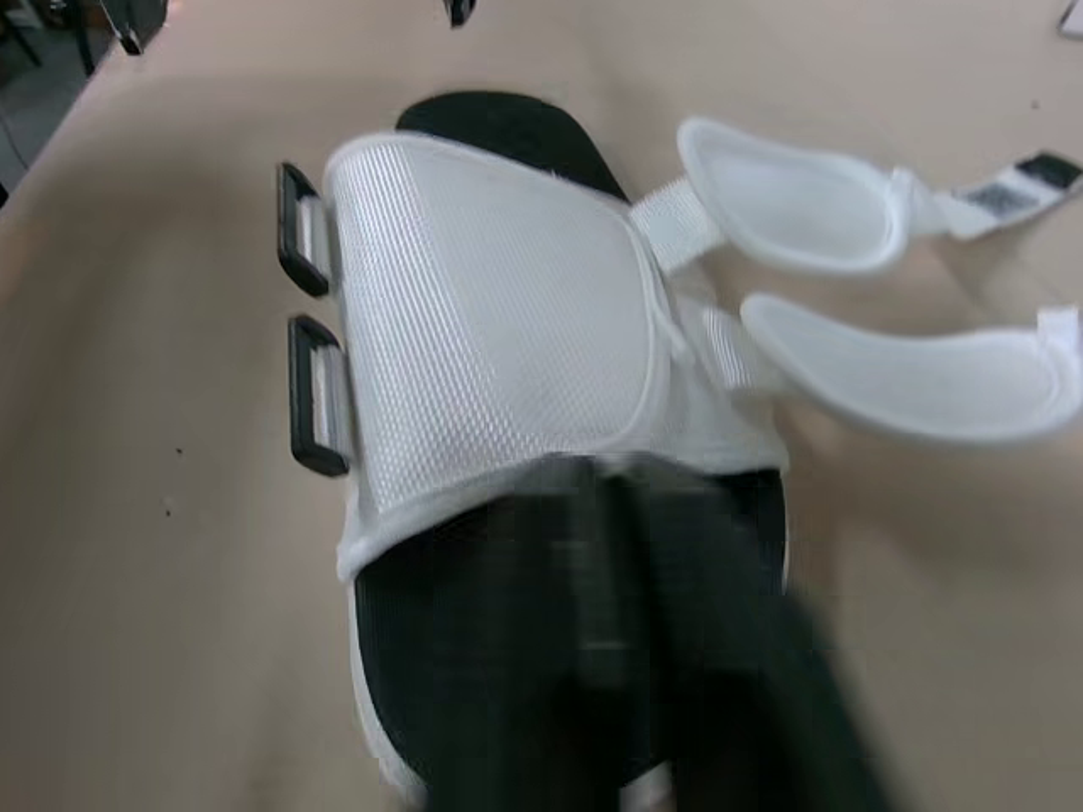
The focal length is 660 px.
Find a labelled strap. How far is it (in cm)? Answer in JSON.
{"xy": [679, 229], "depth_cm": 16.2}
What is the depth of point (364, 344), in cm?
12.8
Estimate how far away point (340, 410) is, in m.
0.121
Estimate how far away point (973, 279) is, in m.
0.219
